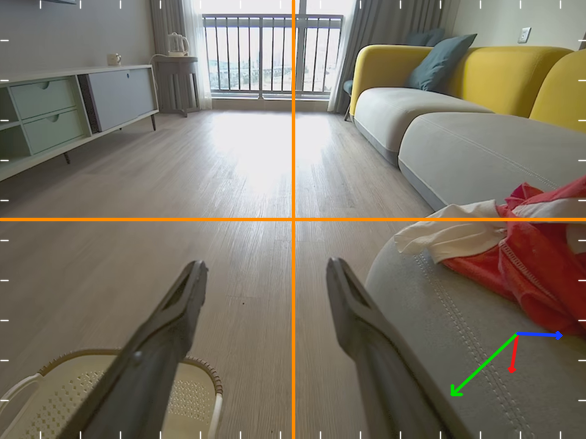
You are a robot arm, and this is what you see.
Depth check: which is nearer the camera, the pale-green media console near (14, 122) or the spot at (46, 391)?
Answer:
spot at (46, 391)
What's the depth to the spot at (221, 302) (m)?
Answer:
0.800
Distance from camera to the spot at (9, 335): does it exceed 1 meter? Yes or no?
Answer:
No.
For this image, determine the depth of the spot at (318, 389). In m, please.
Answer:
0.609
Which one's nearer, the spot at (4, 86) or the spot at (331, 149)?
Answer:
spot at (4, 86)
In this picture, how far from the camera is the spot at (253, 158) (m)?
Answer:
1.900
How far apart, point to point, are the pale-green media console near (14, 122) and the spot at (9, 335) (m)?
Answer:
0.961
